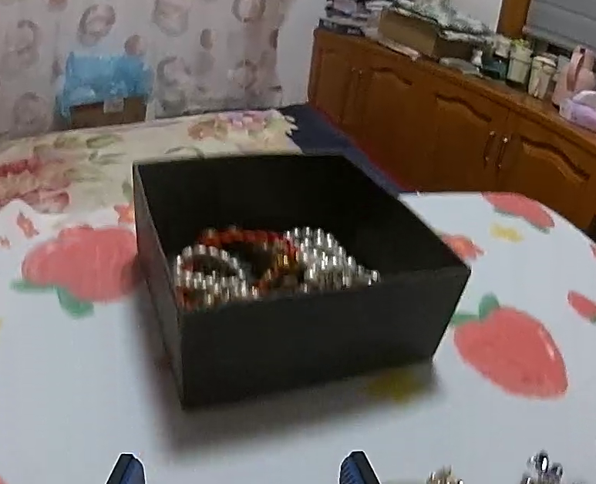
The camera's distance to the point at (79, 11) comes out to 5 feet.
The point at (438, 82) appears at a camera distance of 5 feet.
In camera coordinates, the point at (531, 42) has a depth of 6 feet.
